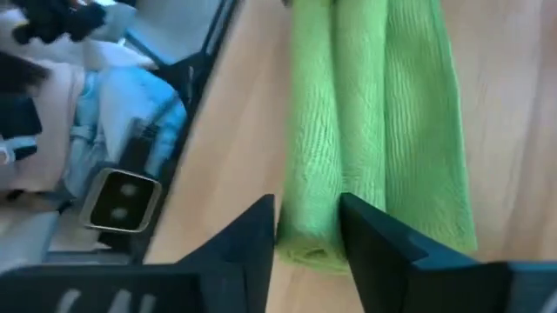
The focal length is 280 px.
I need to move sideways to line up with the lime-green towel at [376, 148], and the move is 26mm right.
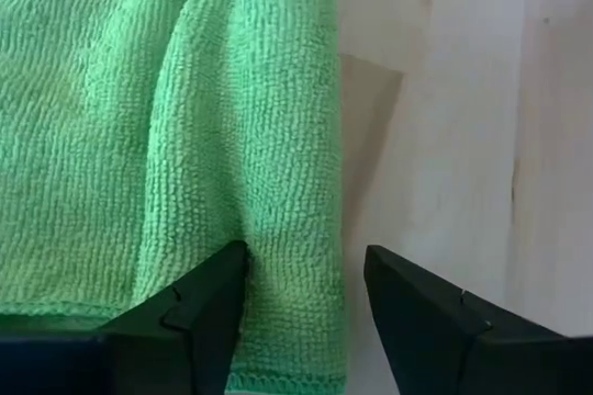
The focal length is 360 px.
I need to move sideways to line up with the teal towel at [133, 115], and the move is 55mm left.
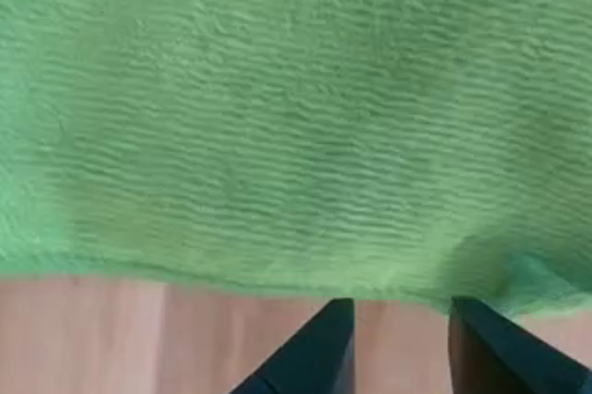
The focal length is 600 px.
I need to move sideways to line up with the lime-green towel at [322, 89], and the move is 16mm left.
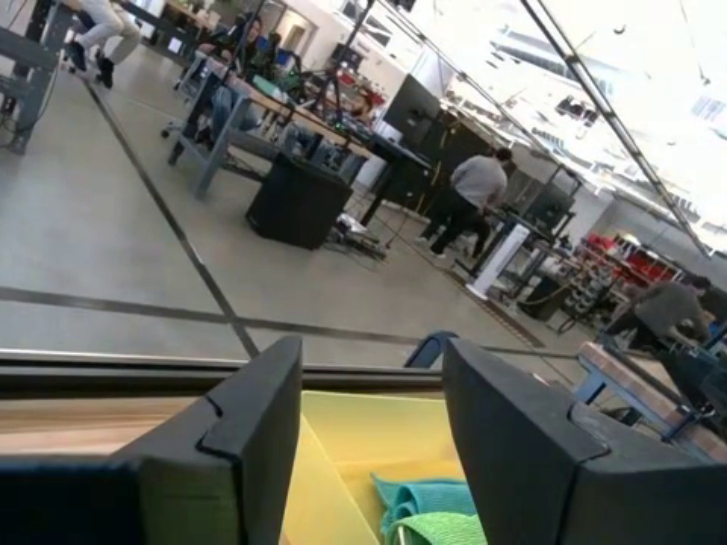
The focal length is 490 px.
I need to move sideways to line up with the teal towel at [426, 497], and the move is 54mm right.
